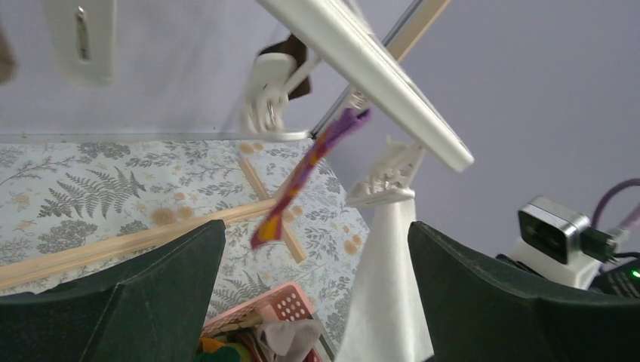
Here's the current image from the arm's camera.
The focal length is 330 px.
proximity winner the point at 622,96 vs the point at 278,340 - The point at 278,340
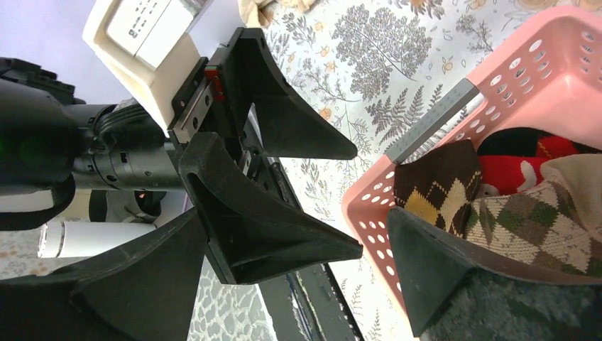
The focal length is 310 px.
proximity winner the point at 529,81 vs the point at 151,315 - The point at 151,315
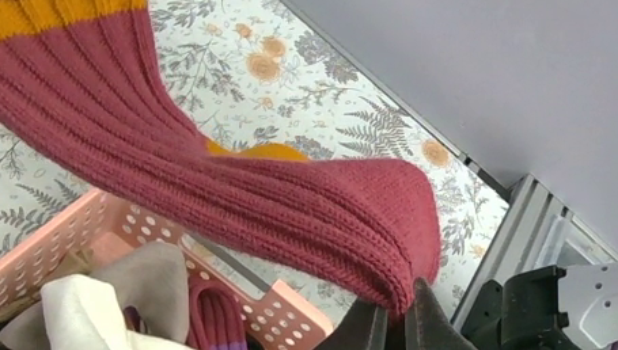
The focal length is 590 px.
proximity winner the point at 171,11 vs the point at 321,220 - The point at 321,220
